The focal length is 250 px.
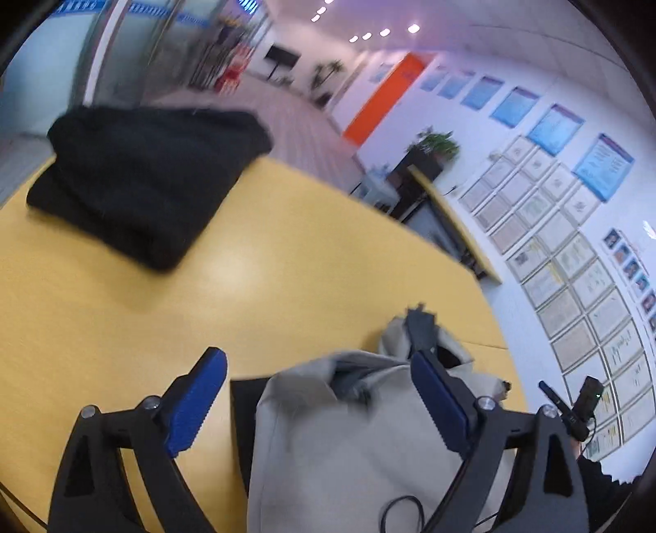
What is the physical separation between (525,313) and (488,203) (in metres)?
1.042

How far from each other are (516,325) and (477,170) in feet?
5.022

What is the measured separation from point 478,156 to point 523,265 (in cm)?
125.4

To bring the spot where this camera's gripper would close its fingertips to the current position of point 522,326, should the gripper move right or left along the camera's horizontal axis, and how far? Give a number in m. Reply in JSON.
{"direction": "right", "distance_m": 1.480}

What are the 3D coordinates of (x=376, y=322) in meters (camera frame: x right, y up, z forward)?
(0.064, -0.044, 0.277)

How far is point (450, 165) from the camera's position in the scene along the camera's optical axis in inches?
88.27

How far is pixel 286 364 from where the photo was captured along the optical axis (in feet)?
0.589

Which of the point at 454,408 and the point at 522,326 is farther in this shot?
the point at 522,326

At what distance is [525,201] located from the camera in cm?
148.6

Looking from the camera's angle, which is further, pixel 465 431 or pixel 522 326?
pixel 522 326

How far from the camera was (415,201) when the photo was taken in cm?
228.5

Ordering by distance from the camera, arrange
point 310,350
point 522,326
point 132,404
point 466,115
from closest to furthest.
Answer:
1. point 132,404
2. point 310,350
3. point 522,326
4. point 466,115

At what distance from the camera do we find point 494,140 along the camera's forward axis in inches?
69.66

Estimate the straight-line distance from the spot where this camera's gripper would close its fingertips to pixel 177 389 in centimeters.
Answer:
7.8

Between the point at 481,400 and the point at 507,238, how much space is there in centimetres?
218.7

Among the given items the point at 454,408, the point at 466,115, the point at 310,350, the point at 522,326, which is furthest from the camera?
the point at 466,115

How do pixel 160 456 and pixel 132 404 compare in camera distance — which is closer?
pixel 160 456

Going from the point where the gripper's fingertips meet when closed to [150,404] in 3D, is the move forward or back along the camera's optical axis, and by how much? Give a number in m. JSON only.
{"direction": "back", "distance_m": 0.072}

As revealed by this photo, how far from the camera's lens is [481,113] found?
1899 mm

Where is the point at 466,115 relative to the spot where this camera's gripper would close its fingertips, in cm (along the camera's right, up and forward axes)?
(172.3, 200.8, 194.2)

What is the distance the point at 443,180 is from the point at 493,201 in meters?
0.696

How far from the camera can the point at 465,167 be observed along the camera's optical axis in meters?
2.071

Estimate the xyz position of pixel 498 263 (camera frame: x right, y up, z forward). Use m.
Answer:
(1.452, 0.161, 1.665)

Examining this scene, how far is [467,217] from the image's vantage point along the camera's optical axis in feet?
6.584

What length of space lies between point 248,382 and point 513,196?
2381 mm

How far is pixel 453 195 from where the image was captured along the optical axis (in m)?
2.170

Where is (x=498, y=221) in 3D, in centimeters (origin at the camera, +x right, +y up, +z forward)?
(153.1, 52.8, 171.0)
